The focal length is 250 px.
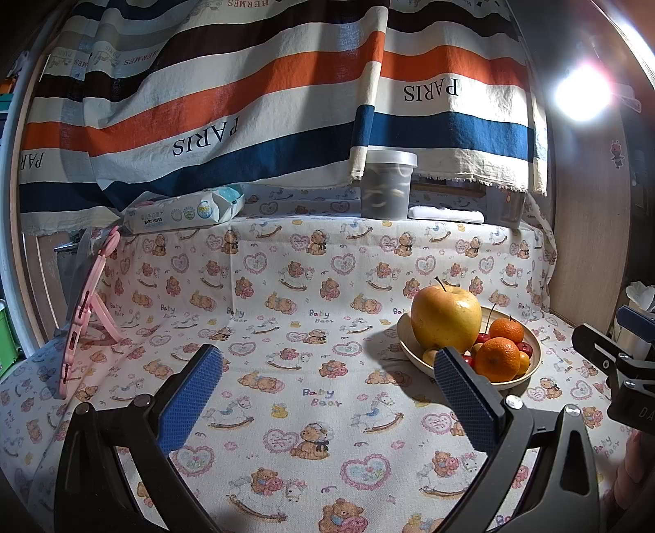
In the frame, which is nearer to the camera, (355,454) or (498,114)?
(355,454)

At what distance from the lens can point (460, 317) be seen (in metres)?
0.231

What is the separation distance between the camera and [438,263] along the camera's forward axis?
1.245 feet

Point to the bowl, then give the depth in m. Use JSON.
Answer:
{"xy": [532, 365], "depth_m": 0.201}

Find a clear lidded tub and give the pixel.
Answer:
(387, 184)

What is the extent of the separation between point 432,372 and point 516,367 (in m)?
0.089

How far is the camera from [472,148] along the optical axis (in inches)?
12.36

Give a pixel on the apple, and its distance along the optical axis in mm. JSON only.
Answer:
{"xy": [446, 324], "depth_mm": 236}

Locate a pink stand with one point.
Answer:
[88, 312]

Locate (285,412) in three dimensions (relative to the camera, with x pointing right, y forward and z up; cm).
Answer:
(-3.7, 19.8, -12.3)

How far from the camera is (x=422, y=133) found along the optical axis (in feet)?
1.236

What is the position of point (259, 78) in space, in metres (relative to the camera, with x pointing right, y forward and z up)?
(-0.105, 0.301, 0.309)

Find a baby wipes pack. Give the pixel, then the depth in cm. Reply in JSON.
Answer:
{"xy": [185, 210], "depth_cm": 32.7}

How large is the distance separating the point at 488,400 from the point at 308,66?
441 millimetres

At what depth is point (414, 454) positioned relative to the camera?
0.149m

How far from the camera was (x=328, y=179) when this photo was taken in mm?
407

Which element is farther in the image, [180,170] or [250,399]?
[180,170]

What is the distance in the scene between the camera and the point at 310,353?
0.291 metres

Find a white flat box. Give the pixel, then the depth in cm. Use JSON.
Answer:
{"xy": [446, 215], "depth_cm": 37.7}

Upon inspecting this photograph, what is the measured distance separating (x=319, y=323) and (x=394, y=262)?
0.477 ft

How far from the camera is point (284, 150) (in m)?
0.357

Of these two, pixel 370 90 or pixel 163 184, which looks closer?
pixel 370 90

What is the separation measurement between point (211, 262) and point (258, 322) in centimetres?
11.8
